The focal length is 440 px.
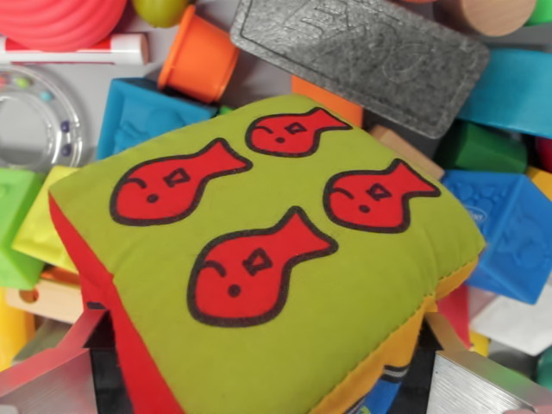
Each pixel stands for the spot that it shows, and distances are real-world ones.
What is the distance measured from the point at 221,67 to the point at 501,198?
167 millimetres

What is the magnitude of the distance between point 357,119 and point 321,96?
2.7 cm

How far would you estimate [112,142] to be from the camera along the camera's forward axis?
24.6cm

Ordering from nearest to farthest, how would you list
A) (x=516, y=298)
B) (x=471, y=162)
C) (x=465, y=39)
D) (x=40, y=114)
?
(x=465, y=39), (x=516, y=298), (x=471, y=162), (x=40, y=114)

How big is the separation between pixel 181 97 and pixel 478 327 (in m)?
0.235

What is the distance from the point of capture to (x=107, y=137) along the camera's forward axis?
0.244 meters

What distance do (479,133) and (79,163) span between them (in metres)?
0.260

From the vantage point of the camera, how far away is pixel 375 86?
0.228 m

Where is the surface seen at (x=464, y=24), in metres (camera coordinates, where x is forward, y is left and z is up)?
(0.241, -0.100, 0.101)

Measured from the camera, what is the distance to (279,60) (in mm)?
230

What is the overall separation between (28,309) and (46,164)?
9.8 cm

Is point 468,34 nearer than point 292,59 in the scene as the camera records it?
No

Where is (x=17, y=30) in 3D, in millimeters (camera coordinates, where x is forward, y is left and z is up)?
(225, 135, 91)

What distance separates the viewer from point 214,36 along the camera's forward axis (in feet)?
0.798

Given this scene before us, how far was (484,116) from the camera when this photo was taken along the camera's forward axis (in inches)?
10.24

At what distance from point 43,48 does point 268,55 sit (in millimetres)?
124

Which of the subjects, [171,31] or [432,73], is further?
[171,31]

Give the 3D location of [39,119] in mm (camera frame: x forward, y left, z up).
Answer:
(291, 160, 59)

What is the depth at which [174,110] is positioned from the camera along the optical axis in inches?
9.54

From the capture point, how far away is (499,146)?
0.264 m

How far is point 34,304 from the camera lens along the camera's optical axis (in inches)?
11.63

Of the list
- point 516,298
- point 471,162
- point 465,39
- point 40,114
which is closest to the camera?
point 465,39

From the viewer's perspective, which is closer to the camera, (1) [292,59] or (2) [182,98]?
(1) [292,59]
